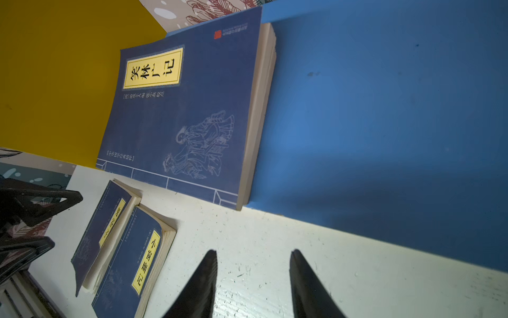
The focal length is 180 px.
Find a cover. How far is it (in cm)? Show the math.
Pixel: (173, 140)
Endpoints: (165, 188), (190, 27)
Apparent size = sqrt((190 - 165)^2 + (188 - 27)^2) = 163 px
Actual size: about 13.0 cm
Distance from the camera = focal length * actual size / apparent size = 180 * 13.0 / 163 = 14.4 cm
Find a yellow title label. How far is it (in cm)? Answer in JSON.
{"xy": [122, 201], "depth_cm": 38.2}
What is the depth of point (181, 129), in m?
0.148
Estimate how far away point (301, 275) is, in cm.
7.5
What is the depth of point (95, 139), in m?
0.198
